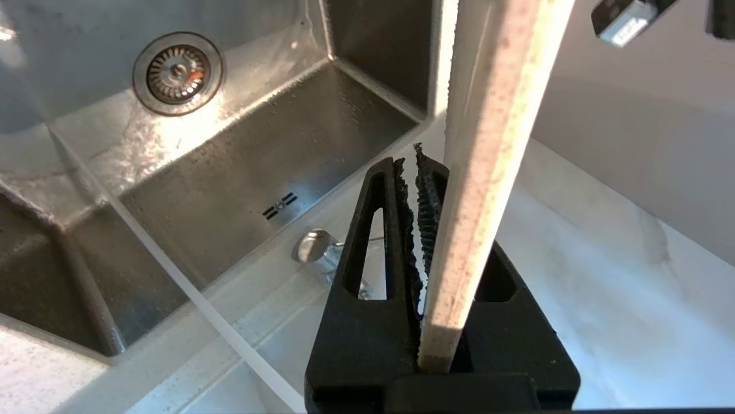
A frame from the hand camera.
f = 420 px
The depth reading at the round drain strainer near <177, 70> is 53.2 centimeters.
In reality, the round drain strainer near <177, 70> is 11.6 centimeters wide.
